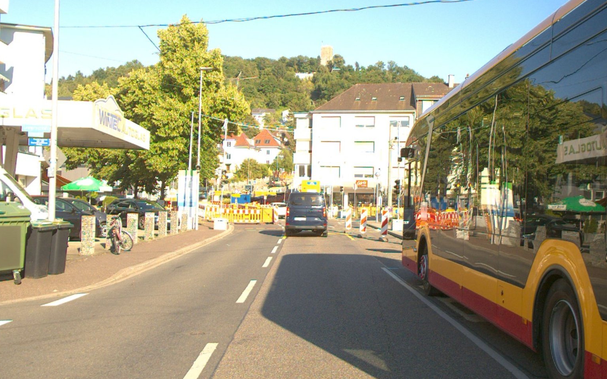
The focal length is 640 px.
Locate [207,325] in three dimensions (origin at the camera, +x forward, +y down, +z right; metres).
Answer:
(7.98, 1.63, -1.20)

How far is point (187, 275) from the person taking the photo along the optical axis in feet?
45.1

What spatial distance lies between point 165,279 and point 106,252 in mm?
5600

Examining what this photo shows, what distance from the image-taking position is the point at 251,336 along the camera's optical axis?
7.43 meters

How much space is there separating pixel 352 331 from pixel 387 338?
1.52 ft

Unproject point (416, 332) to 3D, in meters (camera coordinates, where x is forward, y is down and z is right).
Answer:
(7.58, 1.63, 1.35)

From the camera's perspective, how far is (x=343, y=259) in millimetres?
17878

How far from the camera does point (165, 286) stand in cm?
1207

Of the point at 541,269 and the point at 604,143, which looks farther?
the point at 604,143

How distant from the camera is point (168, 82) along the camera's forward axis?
149 feet

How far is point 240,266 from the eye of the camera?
15.8 metres

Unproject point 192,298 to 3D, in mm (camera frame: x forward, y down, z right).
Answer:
(10260, 1683, -1785)

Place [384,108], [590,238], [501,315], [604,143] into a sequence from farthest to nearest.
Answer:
[384,108], [604,143], [501,315], [590,238]

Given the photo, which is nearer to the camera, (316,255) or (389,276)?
(389,276)

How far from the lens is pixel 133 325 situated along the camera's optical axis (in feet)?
25.9

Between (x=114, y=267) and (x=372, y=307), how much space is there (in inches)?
296

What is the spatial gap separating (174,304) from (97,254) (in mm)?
8551

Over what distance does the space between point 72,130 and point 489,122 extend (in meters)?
20.9

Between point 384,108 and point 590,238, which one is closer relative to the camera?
point 590,238

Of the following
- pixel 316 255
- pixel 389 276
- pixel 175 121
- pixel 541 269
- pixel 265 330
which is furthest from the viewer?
pixel 175 121

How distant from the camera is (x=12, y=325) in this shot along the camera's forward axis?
8.01 metres

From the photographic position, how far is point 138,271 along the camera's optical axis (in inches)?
591

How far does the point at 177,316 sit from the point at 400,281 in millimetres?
5579
